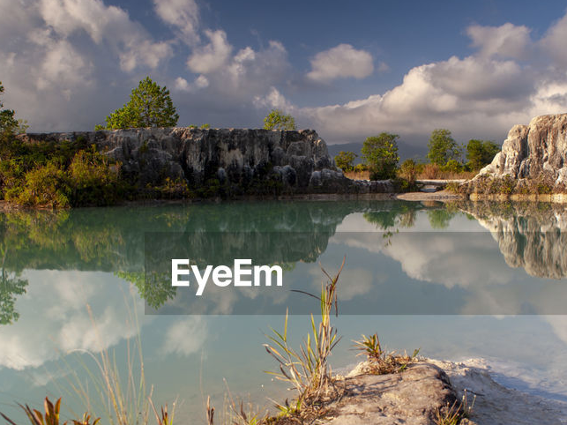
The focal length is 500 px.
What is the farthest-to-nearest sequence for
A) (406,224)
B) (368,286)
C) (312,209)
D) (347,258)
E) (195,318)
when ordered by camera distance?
1. (312,209)
2. (406,224)
3. (347,258)
4. (368,286)
5. (195,318)

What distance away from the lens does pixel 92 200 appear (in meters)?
27.7

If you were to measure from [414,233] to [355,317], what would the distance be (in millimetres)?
10755

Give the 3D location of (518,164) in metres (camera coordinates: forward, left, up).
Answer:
(37.08, -17.70, 3.48)

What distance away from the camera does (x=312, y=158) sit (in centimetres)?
3849

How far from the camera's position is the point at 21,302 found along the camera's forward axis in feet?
24.6

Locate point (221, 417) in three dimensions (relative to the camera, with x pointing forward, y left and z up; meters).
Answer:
(3.89, 0.49, -1.66)

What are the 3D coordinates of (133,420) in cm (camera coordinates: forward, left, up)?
(294, 90, -126)

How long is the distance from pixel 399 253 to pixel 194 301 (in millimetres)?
6779

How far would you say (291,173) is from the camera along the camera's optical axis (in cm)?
3696

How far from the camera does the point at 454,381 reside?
4.30 metres

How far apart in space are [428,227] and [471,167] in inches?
1366

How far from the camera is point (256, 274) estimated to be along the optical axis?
33.0ft

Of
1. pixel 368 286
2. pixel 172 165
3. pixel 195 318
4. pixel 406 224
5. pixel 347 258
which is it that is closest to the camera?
pixel 195 318

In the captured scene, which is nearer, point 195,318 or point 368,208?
point 195,318

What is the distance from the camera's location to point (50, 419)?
209 centimetres

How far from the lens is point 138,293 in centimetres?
823

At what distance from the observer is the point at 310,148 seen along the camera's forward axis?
128 ft

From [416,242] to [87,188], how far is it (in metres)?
19.6

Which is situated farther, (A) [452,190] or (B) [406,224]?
(A) [452,190]

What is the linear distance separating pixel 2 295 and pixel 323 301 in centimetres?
618

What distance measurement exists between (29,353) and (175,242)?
9.51 m
